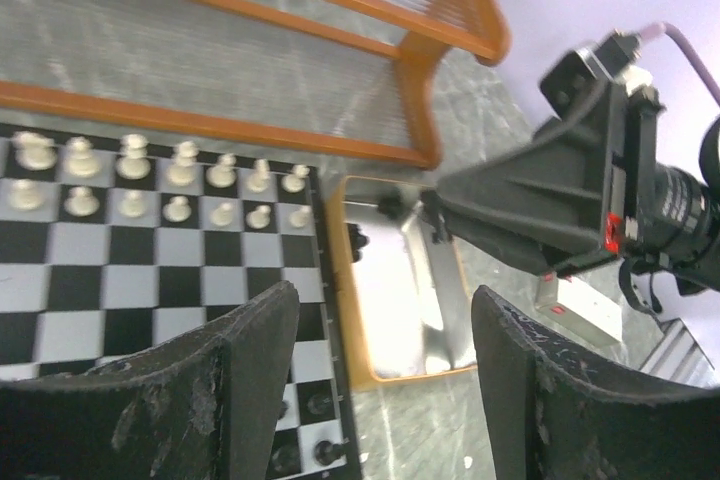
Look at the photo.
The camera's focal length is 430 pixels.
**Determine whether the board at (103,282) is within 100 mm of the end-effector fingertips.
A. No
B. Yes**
A

